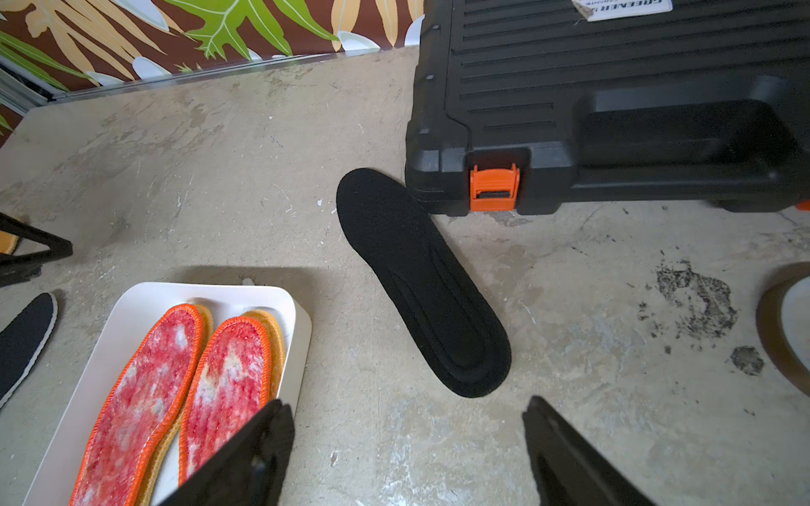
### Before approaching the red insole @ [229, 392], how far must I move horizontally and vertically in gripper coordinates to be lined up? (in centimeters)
left by 14.3 and down by 11.1

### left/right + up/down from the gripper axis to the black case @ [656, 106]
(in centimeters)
right by 17.5 and up by 8.4

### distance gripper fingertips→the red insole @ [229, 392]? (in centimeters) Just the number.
20.4

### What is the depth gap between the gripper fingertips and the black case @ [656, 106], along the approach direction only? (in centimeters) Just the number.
15.8

